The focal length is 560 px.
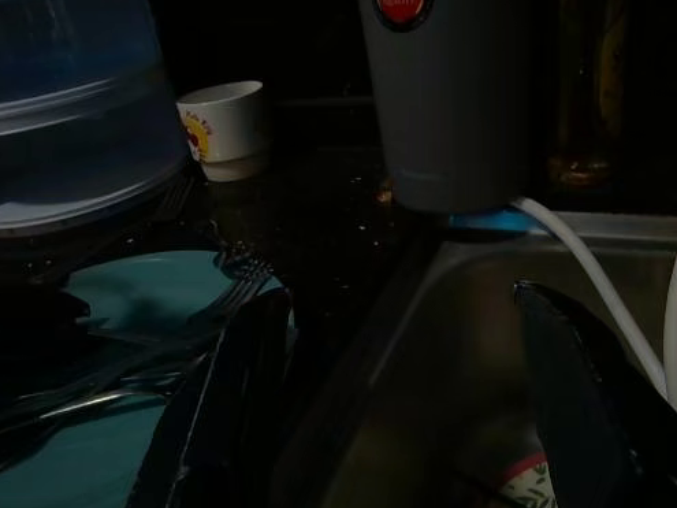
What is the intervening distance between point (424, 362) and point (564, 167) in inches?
7.46

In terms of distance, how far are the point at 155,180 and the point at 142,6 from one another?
0.171 meters

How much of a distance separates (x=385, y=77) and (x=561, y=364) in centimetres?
33.4

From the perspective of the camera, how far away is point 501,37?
351 mm

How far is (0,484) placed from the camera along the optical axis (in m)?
0.235

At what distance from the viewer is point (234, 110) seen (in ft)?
1.673

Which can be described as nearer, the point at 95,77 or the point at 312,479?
the point at 312,479

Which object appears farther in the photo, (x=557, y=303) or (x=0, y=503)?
(x=0, y=503)

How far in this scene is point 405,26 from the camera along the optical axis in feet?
1.160

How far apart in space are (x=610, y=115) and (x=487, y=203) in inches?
4.40

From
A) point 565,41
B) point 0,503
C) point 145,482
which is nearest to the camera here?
point 145,482

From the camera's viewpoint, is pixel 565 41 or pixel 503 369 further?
pixel 503 369

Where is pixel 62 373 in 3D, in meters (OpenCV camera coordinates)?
(-0.144, 0.061, 0.296)

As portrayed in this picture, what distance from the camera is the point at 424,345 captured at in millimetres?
376

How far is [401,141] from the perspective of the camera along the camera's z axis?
0.408 meters

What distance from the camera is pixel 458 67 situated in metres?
0.358

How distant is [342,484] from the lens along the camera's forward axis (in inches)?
10.89

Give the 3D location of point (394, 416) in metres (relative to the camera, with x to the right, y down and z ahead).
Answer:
(0.034, 0.097, 0.336)

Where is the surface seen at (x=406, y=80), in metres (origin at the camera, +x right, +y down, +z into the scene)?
(0.047, -0.122, 0.375)

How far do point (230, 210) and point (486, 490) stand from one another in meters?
0.305

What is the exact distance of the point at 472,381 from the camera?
1.415 feet

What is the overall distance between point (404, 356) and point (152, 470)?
0.289 m

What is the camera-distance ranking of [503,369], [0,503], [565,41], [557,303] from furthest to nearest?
[503,369], [565,41], [0,503], [557,303]
